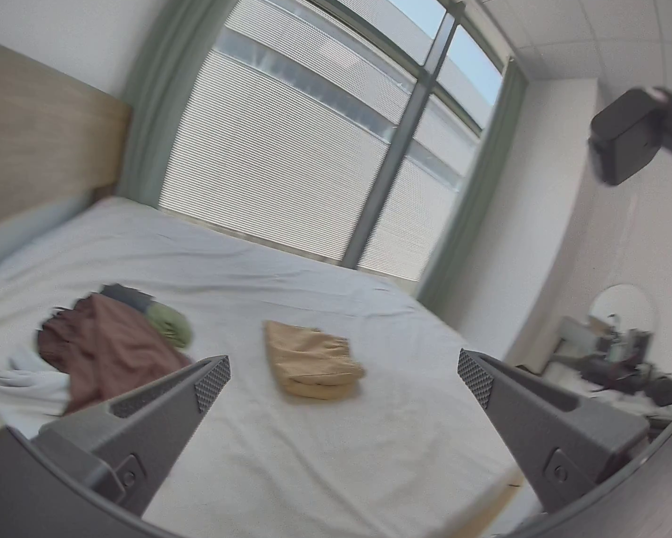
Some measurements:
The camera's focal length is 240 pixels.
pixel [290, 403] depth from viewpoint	1.7 ft.
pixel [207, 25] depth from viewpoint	2.5 ft.
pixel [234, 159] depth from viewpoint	4.3 ft.
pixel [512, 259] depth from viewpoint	6.1 ft.
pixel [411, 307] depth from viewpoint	5.0 ft.
